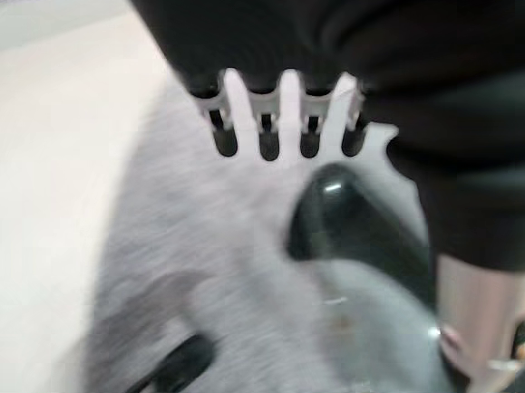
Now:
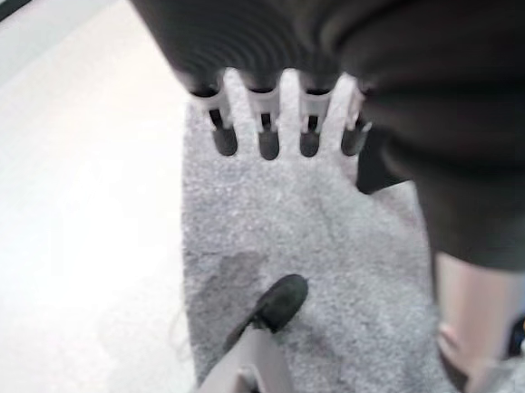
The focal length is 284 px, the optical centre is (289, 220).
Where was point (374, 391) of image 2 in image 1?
out of view
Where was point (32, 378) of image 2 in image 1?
out of view
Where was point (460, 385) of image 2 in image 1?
on the gripper
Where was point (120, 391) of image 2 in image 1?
out of view
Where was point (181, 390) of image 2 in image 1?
out of view
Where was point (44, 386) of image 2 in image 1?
out of view
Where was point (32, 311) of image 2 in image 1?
out of view
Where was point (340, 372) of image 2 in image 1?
out of view
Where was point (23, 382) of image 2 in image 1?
out of view
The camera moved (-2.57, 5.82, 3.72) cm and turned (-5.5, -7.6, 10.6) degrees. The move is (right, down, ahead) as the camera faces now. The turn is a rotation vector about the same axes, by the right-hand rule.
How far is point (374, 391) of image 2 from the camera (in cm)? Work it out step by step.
Match in image 1: out of view, so can't triangulate
Estimated depth ≈ 55.2 cm
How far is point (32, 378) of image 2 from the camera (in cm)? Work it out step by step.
Match in image 1: out of view, so can't triangulate
Estimated depth ≈ 53.7 cm
